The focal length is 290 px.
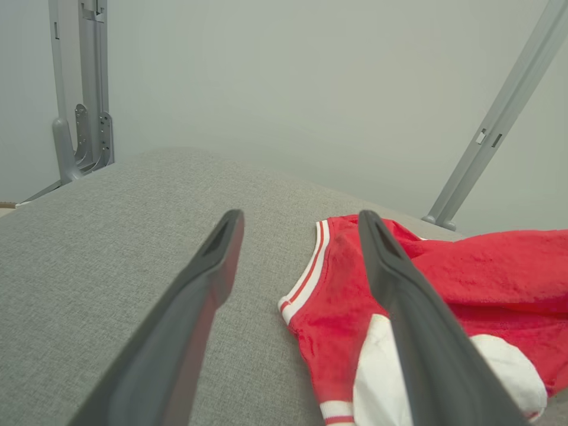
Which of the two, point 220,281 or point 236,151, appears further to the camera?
point 236,151

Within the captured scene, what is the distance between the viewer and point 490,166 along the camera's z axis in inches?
26.50

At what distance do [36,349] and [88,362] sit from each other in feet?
0.111

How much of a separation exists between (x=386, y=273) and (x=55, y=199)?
342 mm

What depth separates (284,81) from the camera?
0.658 m

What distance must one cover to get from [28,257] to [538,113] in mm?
884

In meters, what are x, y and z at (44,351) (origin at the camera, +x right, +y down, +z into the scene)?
(-0.150, 0.087, 0.180)

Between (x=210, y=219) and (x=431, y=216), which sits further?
(x=431, y=216)

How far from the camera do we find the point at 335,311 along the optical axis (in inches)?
8.91

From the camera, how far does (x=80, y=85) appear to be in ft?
2.264

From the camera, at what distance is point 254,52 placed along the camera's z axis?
63.4 cm

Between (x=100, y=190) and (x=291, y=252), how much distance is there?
226mm

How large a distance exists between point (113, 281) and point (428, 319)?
236 millimetres

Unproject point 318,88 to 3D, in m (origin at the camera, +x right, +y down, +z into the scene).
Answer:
(0.082, -0.290, 0.655)

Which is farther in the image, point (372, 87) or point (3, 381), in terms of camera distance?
point (372, 87)

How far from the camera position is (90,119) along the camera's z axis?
75.0cm

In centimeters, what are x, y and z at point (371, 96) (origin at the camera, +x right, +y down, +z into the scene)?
(20.3, -26.9, 64.5)

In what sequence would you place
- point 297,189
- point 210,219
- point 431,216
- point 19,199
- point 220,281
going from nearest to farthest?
point 220,281 → point 210,219 → point 297,189 → point 19,199 → point 431,216

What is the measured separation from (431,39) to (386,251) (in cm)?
66.1

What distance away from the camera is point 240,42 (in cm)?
62.6

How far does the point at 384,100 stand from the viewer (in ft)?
2.114

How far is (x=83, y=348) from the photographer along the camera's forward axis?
0.614ft

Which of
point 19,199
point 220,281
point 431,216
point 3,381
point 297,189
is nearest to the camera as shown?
point 220,281
